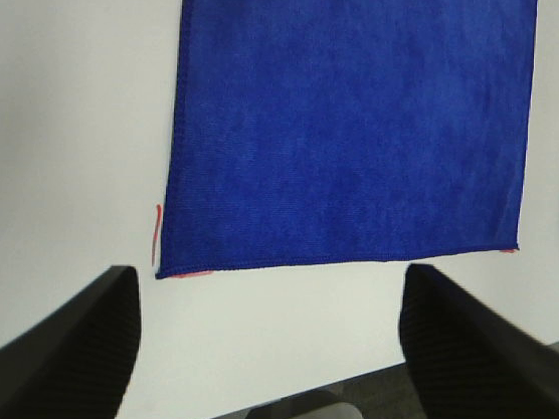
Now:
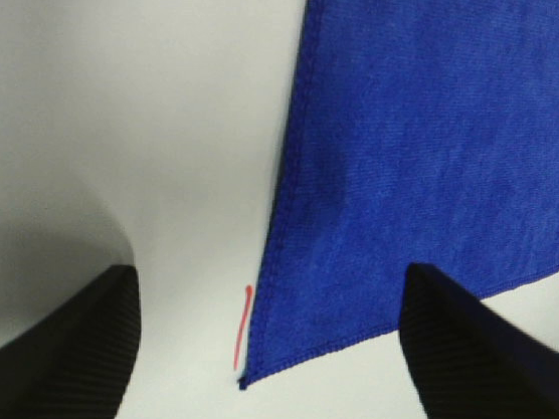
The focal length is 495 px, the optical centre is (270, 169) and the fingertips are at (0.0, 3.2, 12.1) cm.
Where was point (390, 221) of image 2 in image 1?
[257, 179]
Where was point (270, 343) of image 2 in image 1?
[177, 249]
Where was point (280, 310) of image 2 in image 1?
[181, 226]
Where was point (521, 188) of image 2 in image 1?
[366, 177]
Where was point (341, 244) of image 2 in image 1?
[222, 188]
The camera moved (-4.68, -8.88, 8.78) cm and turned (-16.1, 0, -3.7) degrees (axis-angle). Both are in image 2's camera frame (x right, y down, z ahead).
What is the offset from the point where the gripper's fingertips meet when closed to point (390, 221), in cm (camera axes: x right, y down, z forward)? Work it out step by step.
Match in image 1: (257, 179)
Lens distortion: small
Without the rotation = (257, 179) rotated by (16.1, 0, 3.7) degrees = (261, 36)
Shift in y = 36 − 221 = -185 px
Pixels from centre = 36 − 169 = -133 px
Depth = (focal length × move down − pixels from centre × move ahead) ÷ shift = (495 × (-8.88) − (-133) × 8.78) ÷ (-185) = (-4395.6 − (-1167.74)) ÷ (-185) = -3227.86 ÷ (-185) = 17.4 cm
Right of the camera = (x − centre x) × depth ÷ focal length = (390 − 270) × 17.4 ÷ 495 = 4.2 cm
Down from the camera = (y − centre y) × depth ÷ focal length = (221 − 169) × 17.4 ÷ 495 = 1.8 cm
From the fingertips = (right, down, depth) − fingertips = (4.2, 1.8, 17.4) − (0.0, 3.2, 12.1) = (4.2, -1.4, 5.3) cm
Would closing now pinch that exact spot? no
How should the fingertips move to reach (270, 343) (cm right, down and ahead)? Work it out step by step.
Match in image 1: (177, 249)
Lens distortion: small
Without the rotation = (177, 249) rotated by (16.1, 0, 3.7) degrees = (177, 103)
Shift in y = 103 − 343 = -240 px
Pixels from centre = 103 − 169 = -66 px
Depth = (focal length × move down − pixels from centre × move ahead) ÷ shift = (495 × (-8.88) − (-66) × 8.78) ÷ (-240) = (-4395.6 − (-579.48)) ÷ (-240) = -3816.12 ÷ (-240) = 15.9 cm
Right of the camera = (x − centre x) × depth ÷ focal length = (270 − 270) × 15.9 ÷ 495 = 0.0 cm
Down from the camera = (y − centre y) × depth ÷ focal length = (343 − 169) × 15.9 ÷ 495 = 5.6 cm
From the fingertips = (right, down, depth) − fingertips = (0.0, 5.6, 15.9) − (0.0, 3.2, 12.1) = (0.0, 2.4, 3.8) cm
Would closing now pinch that exact spot? no
